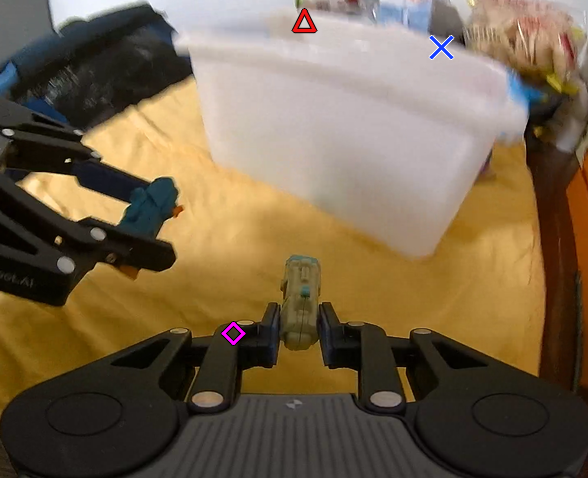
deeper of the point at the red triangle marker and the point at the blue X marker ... the point at the red triangle marker
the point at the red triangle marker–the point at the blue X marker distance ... 14.0 centimetres
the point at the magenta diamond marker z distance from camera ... 8.8 centimetres
